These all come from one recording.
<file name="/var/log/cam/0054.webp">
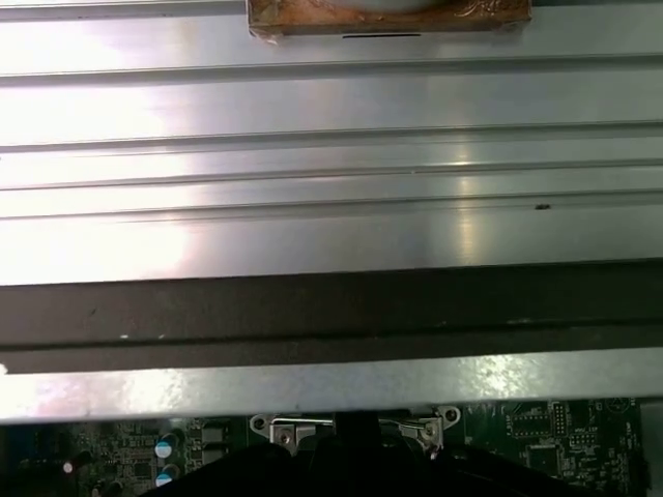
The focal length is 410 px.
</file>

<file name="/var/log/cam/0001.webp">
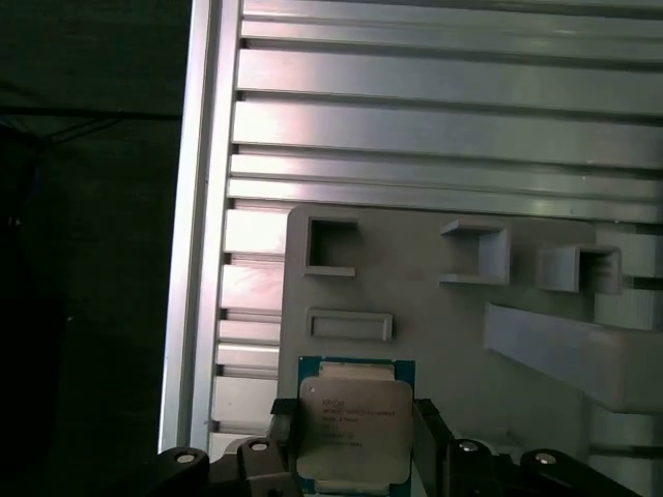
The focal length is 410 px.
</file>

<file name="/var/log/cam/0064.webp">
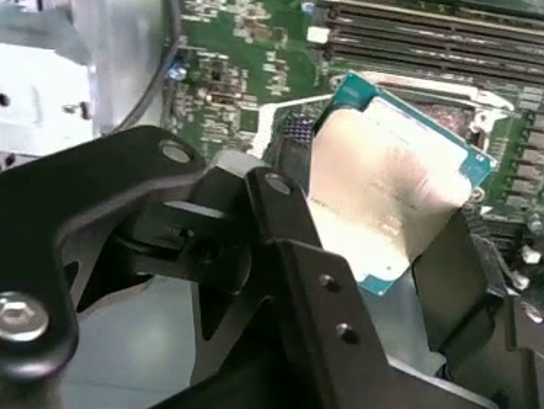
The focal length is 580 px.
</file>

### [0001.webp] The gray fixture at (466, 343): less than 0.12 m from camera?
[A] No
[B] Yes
A

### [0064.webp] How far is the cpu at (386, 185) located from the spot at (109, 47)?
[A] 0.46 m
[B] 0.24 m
B

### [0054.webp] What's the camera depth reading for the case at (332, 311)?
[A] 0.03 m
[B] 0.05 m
B

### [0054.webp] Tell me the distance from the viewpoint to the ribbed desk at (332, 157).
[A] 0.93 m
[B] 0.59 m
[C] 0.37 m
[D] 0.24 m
D

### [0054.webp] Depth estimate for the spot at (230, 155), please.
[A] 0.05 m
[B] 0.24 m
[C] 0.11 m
B

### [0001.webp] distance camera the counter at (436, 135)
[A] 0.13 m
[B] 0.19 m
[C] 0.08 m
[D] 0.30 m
D

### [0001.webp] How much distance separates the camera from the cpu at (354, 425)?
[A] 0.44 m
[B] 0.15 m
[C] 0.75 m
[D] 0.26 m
B

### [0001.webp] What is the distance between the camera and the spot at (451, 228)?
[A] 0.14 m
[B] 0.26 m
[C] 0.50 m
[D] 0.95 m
B

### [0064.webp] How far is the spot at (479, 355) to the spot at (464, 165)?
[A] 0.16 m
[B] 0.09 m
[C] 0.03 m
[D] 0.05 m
D

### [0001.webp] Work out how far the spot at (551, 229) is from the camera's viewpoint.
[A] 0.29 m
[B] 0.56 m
A

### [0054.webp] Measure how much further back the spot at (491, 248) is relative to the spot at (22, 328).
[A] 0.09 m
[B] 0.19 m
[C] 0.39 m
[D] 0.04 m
B

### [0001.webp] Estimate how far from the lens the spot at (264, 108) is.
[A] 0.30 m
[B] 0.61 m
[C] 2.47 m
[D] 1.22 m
A

